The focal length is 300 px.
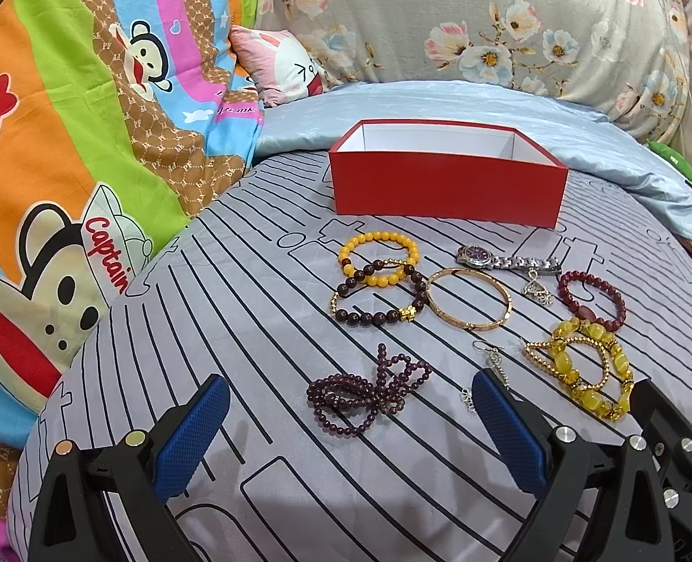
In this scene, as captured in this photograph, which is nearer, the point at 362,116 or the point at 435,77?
the point at 362,116

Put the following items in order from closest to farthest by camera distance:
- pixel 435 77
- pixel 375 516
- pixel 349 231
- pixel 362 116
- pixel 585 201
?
pixel 375 516
pixel 349 231
pixel 585 201
pixel 362 116
pixel 435 77

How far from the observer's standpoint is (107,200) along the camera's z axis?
223 millimetres

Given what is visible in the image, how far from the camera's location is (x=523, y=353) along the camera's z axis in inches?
6.05

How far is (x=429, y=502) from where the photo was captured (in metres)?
0.100

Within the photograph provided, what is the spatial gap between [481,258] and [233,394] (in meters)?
0.197

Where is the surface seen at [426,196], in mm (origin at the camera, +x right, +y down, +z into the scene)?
(74, -78, 262)

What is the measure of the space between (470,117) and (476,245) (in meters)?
0.456

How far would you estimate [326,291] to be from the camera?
21.1cm

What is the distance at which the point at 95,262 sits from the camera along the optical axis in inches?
8.38

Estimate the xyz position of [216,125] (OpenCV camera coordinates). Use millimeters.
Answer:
(-259, -311, 501)

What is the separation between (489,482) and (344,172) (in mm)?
258

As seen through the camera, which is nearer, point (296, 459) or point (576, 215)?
point (296, 459)

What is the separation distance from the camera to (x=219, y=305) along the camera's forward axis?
21.0 cm

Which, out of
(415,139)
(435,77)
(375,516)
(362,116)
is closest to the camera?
(375,516)

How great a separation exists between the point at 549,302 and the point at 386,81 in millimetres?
1183

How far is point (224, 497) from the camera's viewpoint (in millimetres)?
107

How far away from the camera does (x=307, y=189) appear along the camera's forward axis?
0.355 meters

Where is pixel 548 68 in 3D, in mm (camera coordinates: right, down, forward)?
(803, -854, 758)

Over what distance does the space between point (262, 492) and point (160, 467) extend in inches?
2.89

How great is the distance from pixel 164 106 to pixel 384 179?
1.448 feet

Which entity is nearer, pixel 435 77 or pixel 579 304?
pixel 579 304

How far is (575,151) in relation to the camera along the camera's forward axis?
36.8 centimetres
